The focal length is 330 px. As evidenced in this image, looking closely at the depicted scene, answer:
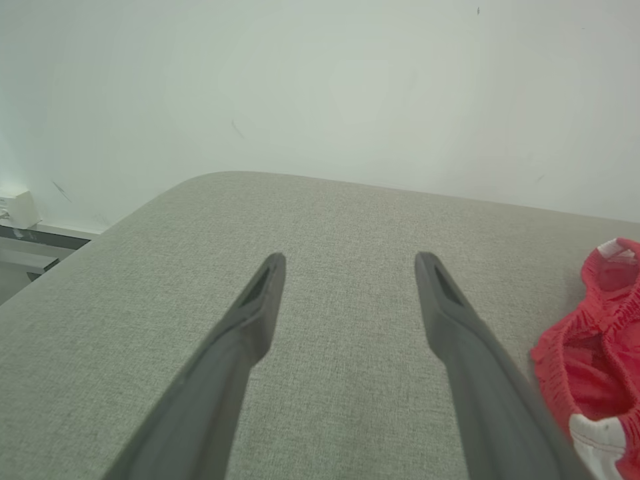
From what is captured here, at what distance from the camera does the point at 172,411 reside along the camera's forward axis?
0.192 ft

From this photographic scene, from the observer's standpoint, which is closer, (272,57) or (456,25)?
(456,25)

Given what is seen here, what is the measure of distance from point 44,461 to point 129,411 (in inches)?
1.69

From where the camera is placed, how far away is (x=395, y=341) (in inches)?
8.74

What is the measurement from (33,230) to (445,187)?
1002 mm

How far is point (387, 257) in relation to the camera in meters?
0.30

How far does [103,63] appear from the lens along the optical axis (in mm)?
639

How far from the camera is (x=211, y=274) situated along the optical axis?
0.930 feet

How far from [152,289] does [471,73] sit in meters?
0.56

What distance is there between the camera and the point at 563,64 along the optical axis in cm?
48.0

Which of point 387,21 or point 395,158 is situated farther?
point 395,158

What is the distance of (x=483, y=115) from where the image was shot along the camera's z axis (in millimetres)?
539

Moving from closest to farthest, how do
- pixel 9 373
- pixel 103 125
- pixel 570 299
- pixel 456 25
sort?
pixel 9 373 → pixel 570 299 → pixel 456 25 → pixel 103 125

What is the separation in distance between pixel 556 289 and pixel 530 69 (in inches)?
16.38

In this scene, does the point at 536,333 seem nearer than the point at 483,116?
Yes

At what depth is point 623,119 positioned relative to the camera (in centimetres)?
49.2

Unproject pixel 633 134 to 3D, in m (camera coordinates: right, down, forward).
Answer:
(0.538, -0.184, 0.499)

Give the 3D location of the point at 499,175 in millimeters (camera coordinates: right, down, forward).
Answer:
(336, -122, 577)

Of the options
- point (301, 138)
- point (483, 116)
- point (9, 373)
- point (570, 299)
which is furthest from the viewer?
point (301, 138)

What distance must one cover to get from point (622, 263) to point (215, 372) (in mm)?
313

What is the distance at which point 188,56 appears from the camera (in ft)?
1.97

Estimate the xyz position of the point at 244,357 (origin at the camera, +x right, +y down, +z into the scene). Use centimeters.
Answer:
(-1.8, 2.8, 7.8)

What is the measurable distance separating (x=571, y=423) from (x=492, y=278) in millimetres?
144
